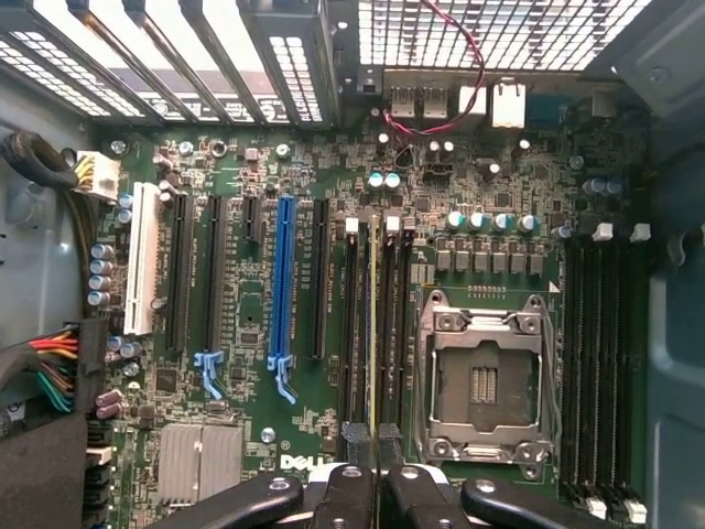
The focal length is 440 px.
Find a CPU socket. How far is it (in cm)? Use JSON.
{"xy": [486, 405], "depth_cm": 24.4}
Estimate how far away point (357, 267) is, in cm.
25.1
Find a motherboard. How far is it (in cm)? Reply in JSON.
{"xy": [302, 285], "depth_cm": 25.4}
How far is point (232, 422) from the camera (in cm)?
25.1
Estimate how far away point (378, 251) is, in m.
0.252
